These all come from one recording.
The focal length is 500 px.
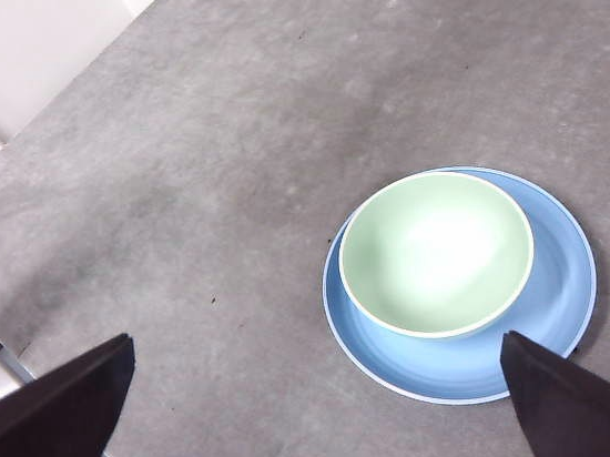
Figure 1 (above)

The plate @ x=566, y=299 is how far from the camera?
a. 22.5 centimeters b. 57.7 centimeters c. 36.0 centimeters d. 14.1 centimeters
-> c
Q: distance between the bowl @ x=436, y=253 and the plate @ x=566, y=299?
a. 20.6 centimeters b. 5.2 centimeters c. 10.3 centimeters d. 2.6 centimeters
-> c
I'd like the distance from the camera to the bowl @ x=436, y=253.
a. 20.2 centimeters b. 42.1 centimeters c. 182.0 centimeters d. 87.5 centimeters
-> b
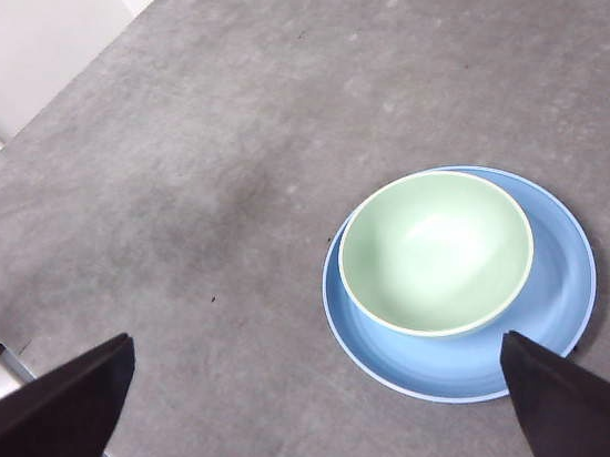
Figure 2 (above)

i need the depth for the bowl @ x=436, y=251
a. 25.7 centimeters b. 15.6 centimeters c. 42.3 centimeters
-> c
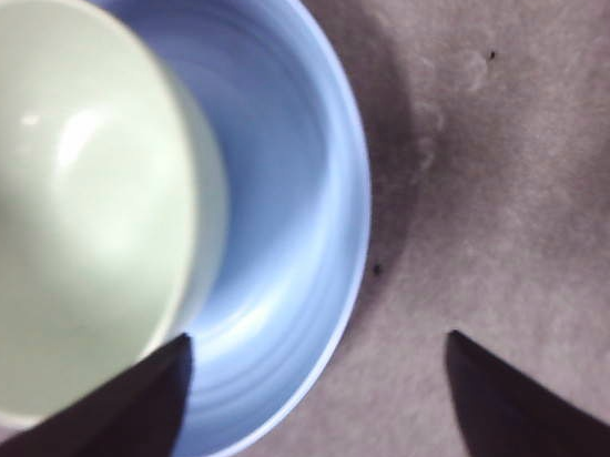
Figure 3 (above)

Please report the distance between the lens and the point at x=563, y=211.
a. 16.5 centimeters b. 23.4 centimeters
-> a
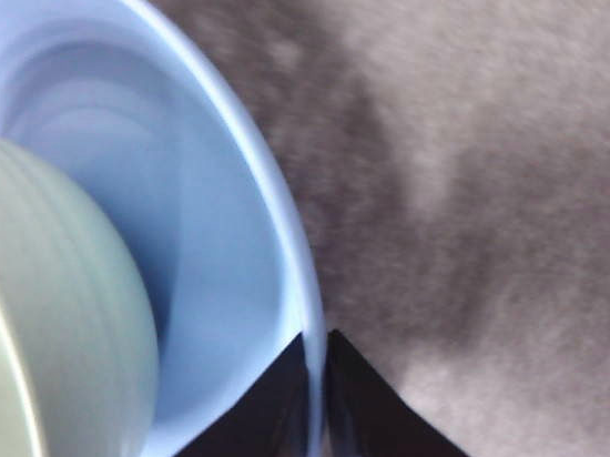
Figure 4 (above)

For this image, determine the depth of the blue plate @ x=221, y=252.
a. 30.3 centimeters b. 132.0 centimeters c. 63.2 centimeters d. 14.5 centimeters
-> d
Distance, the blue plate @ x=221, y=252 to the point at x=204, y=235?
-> 0.7 centimeters
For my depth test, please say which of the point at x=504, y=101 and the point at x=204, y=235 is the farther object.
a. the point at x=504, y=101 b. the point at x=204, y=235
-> b
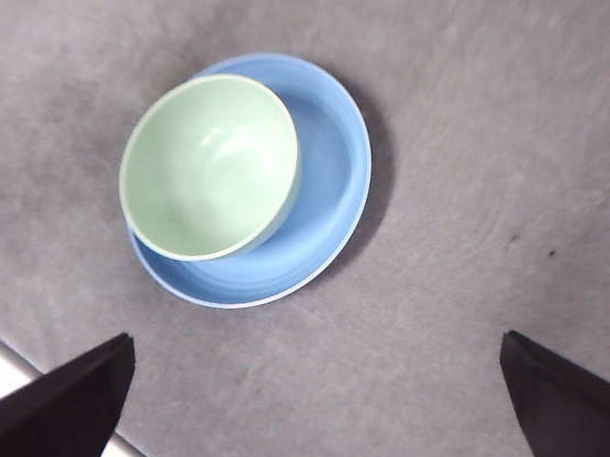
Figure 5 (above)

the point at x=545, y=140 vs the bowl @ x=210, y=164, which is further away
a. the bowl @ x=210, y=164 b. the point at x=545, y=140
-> a
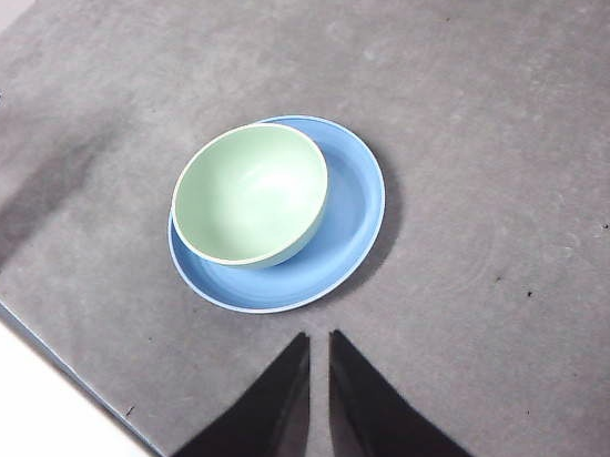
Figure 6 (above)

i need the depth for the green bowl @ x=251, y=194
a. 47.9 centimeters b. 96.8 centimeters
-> a
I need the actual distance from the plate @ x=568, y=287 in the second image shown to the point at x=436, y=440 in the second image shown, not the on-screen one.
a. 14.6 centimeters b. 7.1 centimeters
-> a
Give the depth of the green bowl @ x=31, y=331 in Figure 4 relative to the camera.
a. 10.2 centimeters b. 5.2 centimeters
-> a
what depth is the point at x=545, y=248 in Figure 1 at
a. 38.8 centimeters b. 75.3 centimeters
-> a
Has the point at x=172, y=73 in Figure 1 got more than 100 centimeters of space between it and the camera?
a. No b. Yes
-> a
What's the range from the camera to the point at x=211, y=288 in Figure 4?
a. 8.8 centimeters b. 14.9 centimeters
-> b
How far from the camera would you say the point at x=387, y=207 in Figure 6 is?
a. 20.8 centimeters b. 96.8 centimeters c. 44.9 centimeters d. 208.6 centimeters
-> c
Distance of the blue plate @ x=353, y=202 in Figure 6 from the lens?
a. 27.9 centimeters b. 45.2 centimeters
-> b
